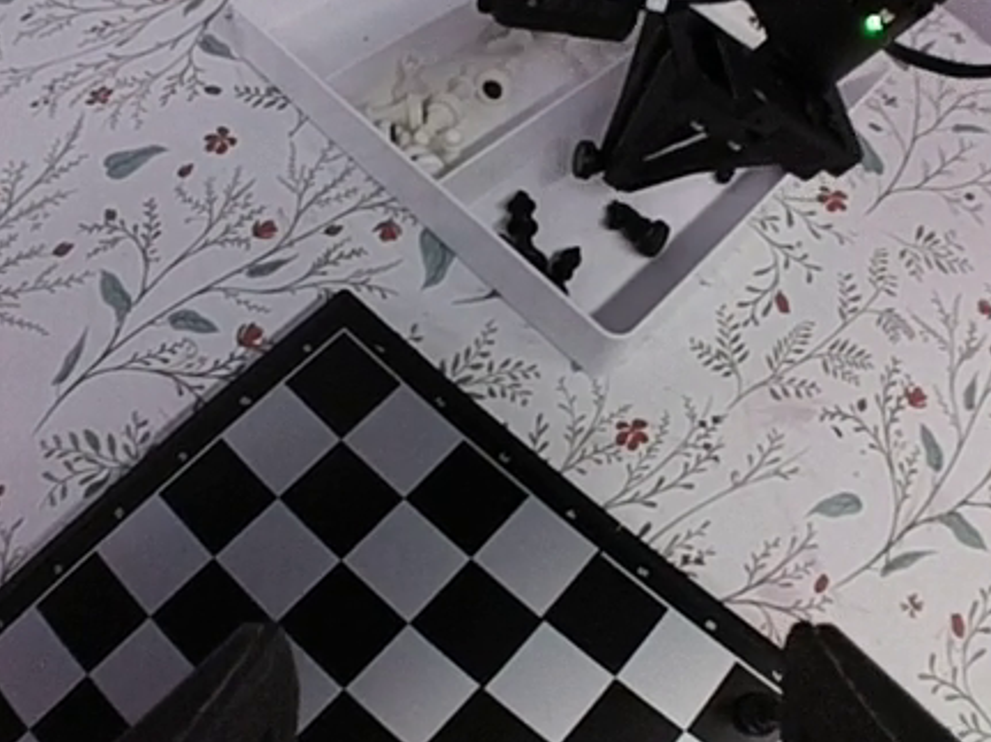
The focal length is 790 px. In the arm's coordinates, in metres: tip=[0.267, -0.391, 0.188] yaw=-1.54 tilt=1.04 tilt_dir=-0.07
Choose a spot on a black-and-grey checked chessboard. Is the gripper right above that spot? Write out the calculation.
Black-and-grey checked chessboard: pixel (509, 667)
Spot straight below the gripper: (460, 706)
Gap right in the image ≈ 0.015 m
Gap up in the image ≈ 0.014 m
Image right, in the arm's axes = (cos(yaw), sin(yaw)) = (cos(-1.54), sin(-1.54)) = (0.031, -1.000)
Image up, in the arm's axes = (-sin(yaw), cos(yaw)) = (1.000, 0.031)
Move = gap right × image right + gap up × image up = 0.015 × (0.031, -1.000) + 0.014 × (1.000, 0.031) = (0.014, -0.015) m
New position = tip + move = (0.267, -0.391) + (0.014, -0.015) = (0.281, -0.406) m
Distance to move = √(0.014² + (-0.015)²) = 0.021 m
Lined up (within 0.02 m)? 0.021 ≥ 0.02, so no
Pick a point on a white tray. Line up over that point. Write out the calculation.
White tray: pixel (325, 28)
Spot straight below the gripper: (460, 706)
Gap right in the image ≈ -0.089 m
Gap up in the image ≈ 0.325 m
Image right, in the arm's axes = (cos(yaw), sin(yaw)) = (cos(-1.54), sin(-1.54)) = (0.031, -1.000)
Image up, in the arm's axes = (-sin(yaw), cos(yaw)) = (1.000, 0.031)
Move = gap right × image right + gap up × image up = -0.089 × (0.031, -1.000) + 0.325 × (1.000, 0.031) = (0.322, 0.099) m
New position = tip + move = (0.267, -0.391) + (0.322, 0.099) = (0.589, -0.292) m
Distance to move = √(0.322² + 0.099²) = 0.337 m
Already lined up (within 0.02 m)? 0.337 ≥ 0.02, so no
